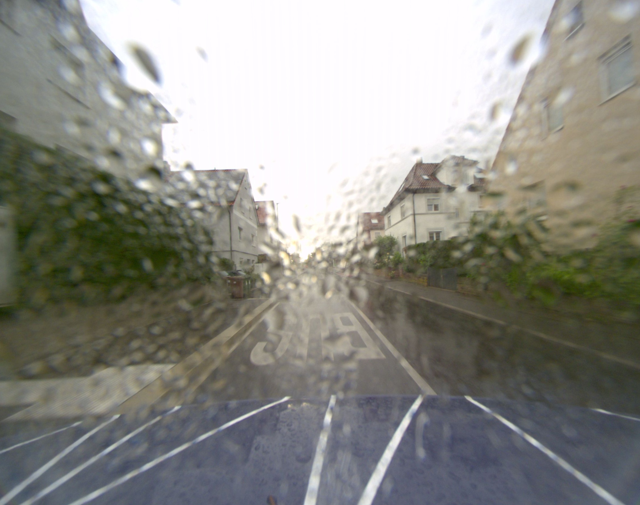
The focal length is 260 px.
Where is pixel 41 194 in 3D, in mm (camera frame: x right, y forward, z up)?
(-4063, 4118, 835)

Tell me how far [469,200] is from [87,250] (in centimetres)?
2442

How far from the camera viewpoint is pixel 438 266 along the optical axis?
14.2 m

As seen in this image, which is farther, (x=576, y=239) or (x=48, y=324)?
(x=576, y=239)

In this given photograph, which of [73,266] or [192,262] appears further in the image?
[192,262]

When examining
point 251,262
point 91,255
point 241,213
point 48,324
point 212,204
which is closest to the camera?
point 48,324

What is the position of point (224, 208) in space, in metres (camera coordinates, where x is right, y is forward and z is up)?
(-7.44, 21.18, 3.38)

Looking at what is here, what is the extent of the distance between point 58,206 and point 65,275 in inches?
43.3

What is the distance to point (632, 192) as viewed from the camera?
16.8ft

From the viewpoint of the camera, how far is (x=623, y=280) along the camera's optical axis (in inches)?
187

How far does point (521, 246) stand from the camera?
304 inches

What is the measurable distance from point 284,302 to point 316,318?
13.3 ft

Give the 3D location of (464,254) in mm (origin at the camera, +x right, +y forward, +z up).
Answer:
(8182, 14202, -130)

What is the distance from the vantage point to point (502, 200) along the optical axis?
10.6 meters

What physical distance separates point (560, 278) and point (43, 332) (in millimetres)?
10105

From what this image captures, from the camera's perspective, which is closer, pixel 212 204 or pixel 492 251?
pixel 492 251

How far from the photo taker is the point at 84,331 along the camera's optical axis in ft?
16.2

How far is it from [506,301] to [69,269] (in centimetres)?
1054

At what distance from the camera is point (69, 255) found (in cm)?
451

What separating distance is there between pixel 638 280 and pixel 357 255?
1646 inches

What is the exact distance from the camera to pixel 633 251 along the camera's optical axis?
4.62m

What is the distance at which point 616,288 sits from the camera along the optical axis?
189 inches

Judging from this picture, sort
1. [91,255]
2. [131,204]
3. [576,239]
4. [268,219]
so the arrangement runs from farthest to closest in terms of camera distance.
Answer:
[268,219]
[576,239]
[131,204]
[91,255]
